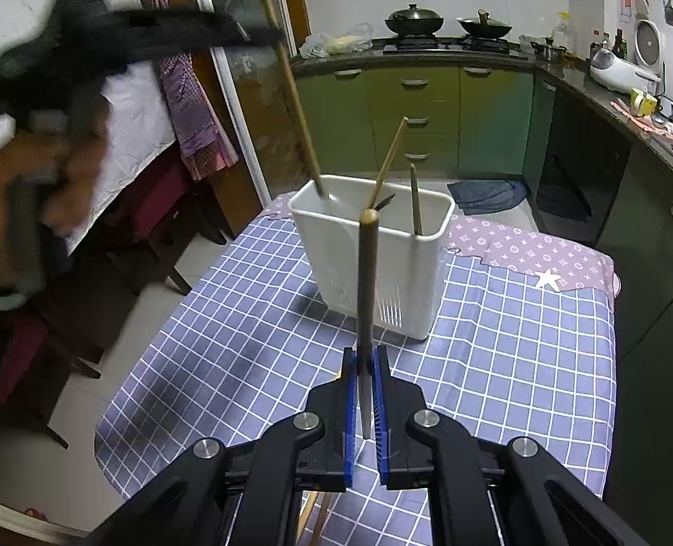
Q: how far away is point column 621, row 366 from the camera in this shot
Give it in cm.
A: Measured from the camera, point column 621, row 366 is 61.4 cm away.
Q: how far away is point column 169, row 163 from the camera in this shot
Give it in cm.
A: Measured from the camera, point column 169, row 163 is 125.8 cm away.
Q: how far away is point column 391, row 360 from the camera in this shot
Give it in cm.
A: Measured from the camera, point column 391, row 360 is 33.3 cm away.
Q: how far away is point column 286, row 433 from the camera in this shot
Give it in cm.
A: Measured from the camera, point column 286, row 433 is 7.4 cm away.
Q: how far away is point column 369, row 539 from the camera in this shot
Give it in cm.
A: Measured from the camera, point column 369, row 539 is 20.8 cm away.
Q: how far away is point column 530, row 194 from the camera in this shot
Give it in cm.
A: Measured from the camera, point column 530, row 194 is 150.4 cm away.
